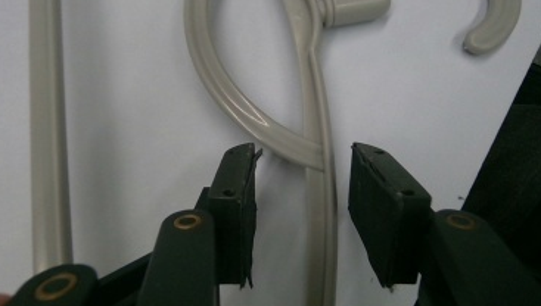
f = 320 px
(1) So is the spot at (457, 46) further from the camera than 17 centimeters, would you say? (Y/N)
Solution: N
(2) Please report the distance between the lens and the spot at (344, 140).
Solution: about 12.1 centimeters
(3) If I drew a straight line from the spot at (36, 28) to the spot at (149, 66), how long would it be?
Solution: about 4.1 centimeters
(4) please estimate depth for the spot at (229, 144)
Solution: about 12.3 centimeters
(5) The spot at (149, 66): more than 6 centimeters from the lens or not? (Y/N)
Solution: Y
